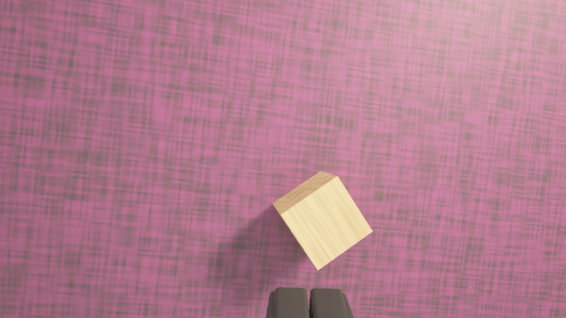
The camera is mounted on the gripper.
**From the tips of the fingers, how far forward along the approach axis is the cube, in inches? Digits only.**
7.6

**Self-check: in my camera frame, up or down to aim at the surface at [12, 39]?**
up

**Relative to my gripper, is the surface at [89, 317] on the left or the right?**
left

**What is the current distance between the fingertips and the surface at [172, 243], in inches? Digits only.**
10.7

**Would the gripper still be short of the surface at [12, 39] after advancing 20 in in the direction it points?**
No.

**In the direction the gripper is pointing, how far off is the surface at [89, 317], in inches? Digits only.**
7.5

